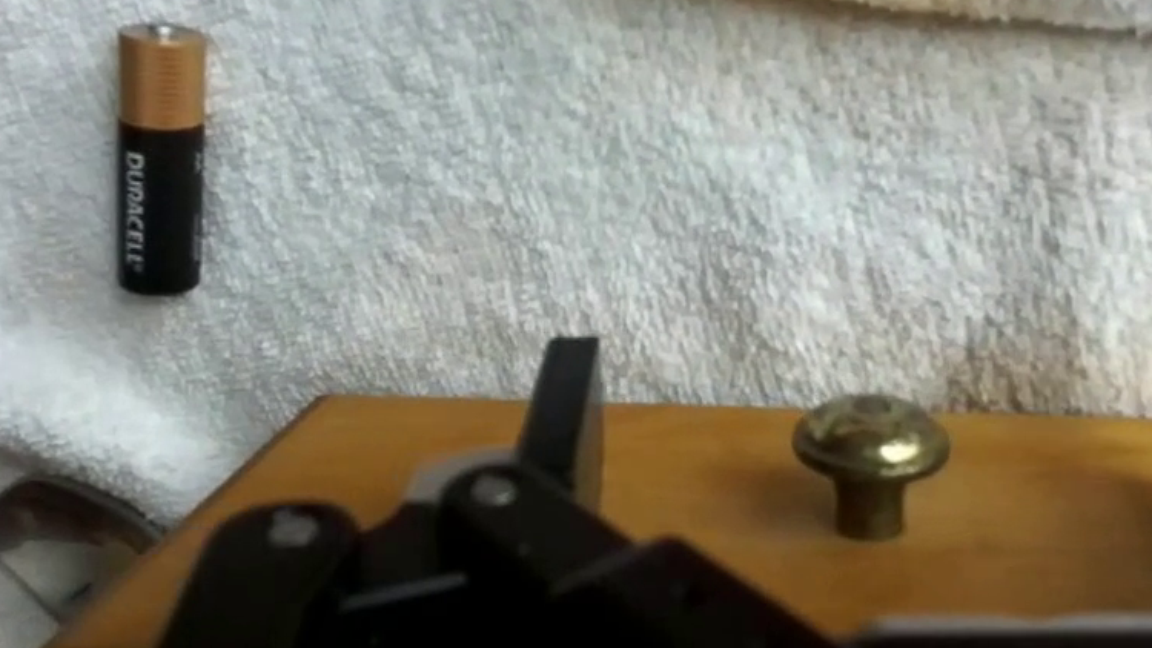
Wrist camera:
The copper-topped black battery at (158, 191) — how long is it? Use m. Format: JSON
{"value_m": 0.050}
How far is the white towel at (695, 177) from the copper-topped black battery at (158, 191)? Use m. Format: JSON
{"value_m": 0.095}
